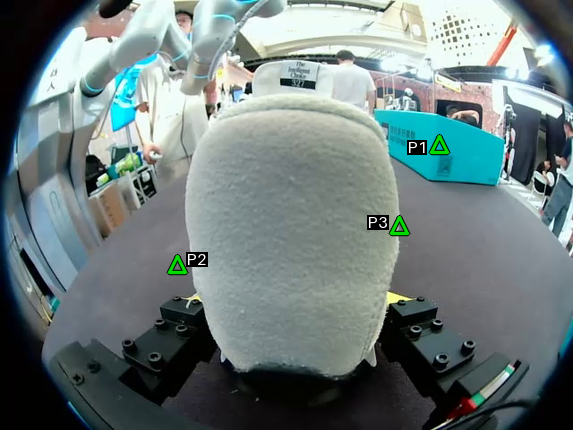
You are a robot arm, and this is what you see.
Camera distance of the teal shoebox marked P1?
27.6 centimetres
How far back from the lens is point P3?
20.3 centimetres
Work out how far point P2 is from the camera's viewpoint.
16.9 centimetres
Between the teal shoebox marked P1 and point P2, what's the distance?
46.6 centimetres
